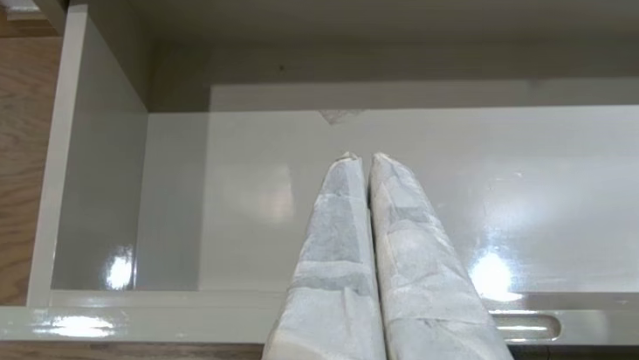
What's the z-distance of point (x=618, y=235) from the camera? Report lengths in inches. 20.5 in
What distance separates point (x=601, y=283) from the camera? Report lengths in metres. 0.508 m
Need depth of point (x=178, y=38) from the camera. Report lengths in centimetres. 58.1 cm
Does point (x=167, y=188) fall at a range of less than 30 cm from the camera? no
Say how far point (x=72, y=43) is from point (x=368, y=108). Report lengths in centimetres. 27.6 cm
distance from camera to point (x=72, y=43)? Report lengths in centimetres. 43.1 cm
